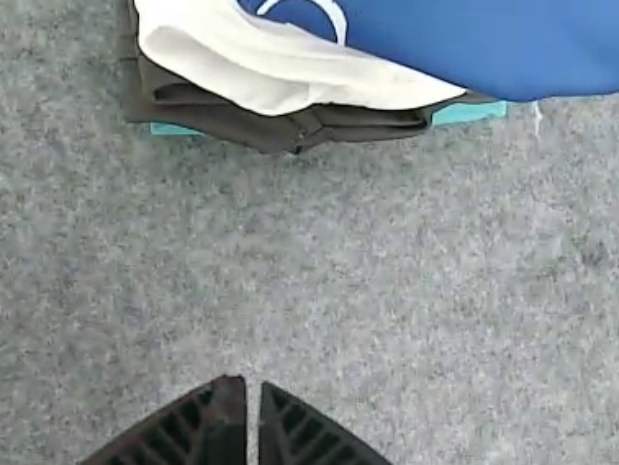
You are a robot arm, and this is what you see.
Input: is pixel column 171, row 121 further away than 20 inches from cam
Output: no
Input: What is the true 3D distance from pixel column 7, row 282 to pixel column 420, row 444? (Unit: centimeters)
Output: 16.8
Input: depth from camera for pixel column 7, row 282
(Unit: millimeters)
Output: 245
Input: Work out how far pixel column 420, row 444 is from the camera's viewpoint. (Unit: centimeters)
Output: 29.3
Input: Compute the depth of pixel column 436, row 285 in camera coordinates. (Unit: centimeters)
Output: 29.5
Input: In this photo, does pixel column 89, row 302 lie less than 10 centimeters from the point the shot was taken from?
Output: no
